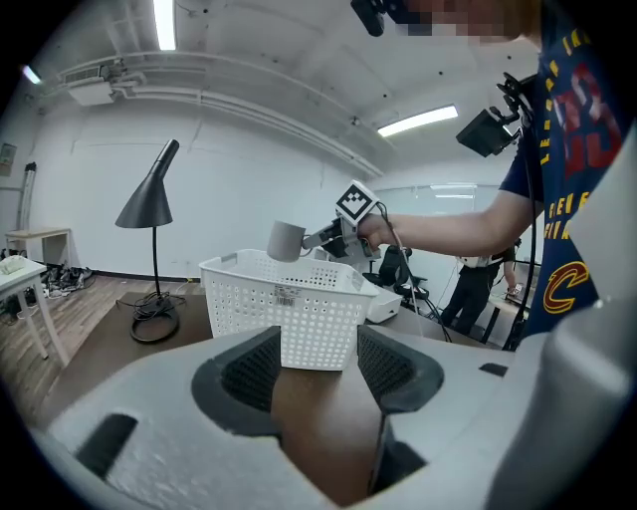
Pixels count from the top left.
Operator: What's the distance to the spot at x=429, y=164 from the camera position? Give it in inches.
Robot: 91.3 inches, roughly.
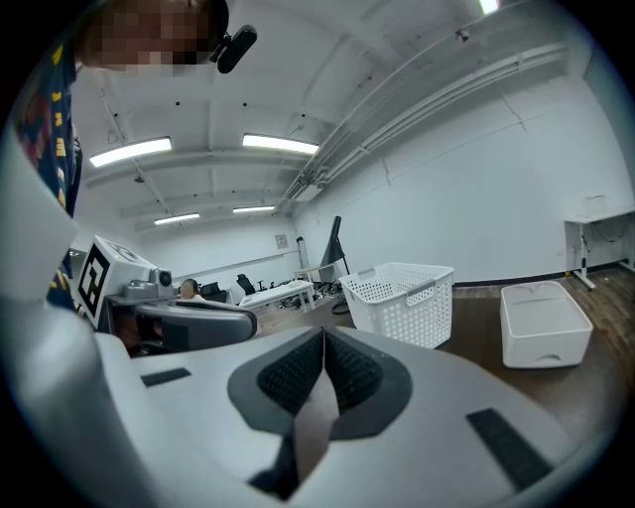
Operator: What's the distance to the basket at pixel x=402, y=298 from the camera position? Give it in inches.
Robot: 11.3 inches, roughly.
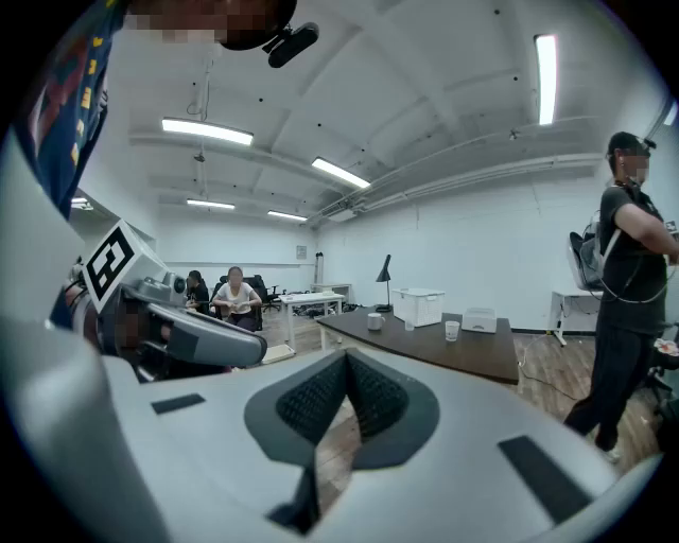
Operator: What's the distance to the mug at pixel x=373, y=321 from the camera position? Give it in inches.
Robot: 37.1 inches, roughly.
